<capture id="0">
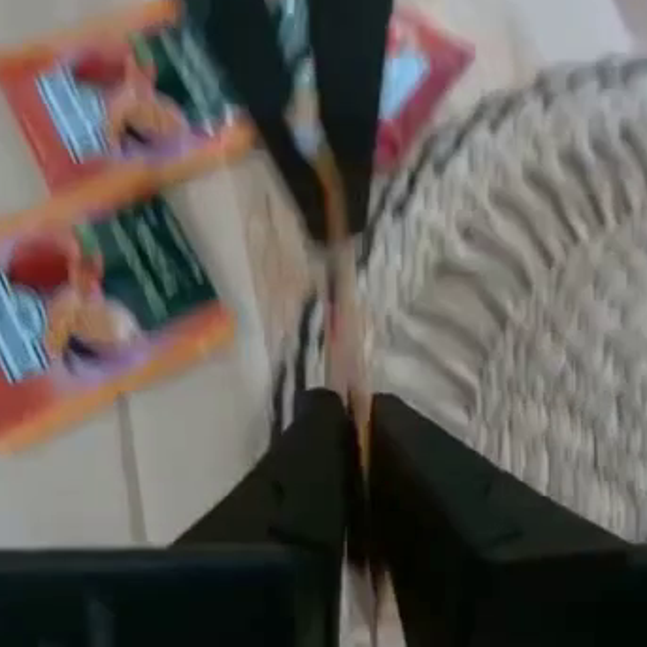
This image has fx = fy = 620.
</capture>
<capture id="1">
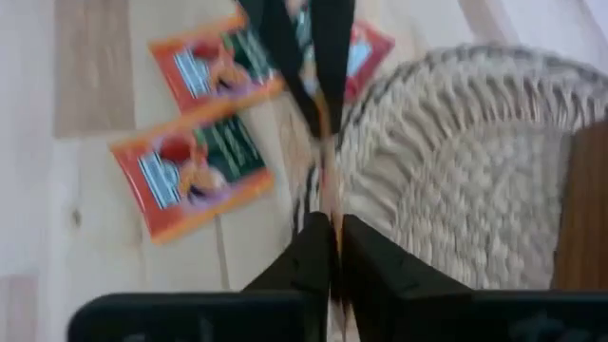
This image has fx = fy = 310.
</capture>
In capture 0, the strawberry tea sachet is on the left.
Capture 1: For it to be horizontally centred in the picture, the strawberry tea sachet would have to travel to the right.
